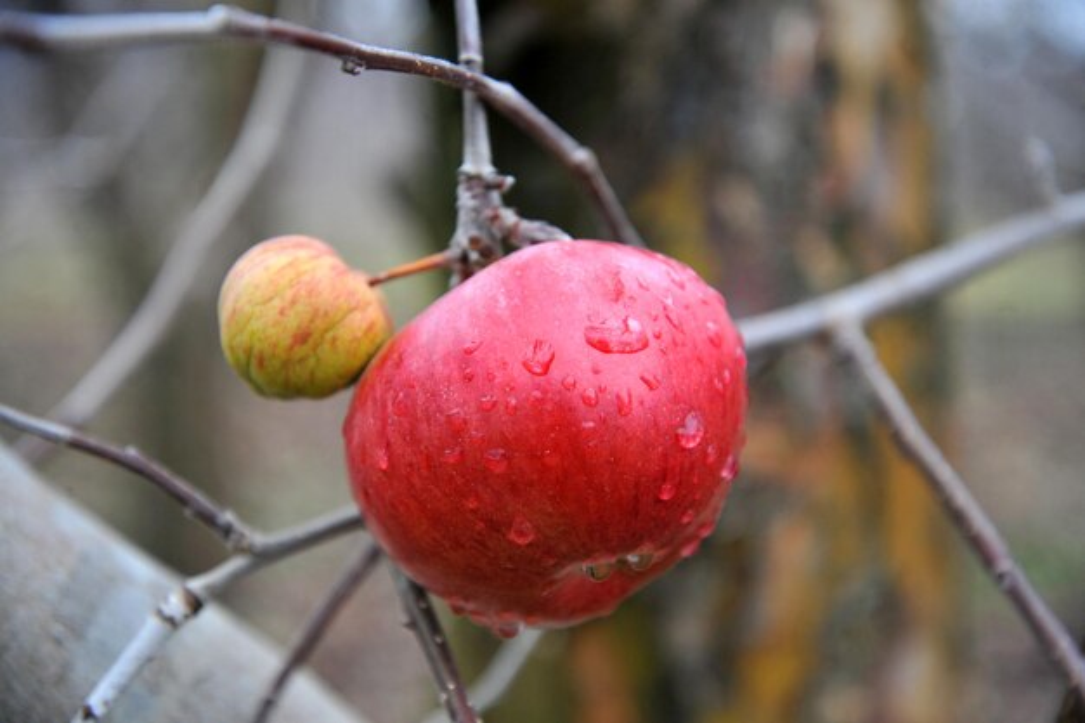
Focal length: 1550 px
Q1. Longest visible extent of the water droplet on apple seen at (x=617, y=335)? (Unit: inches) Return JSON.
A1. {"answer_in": 0.4}

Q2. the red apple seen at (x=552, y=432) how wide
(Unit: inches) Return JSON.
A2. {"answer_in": 3.0}

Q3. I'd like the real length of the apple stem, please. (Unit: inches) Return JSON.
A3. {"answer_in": 0.7}

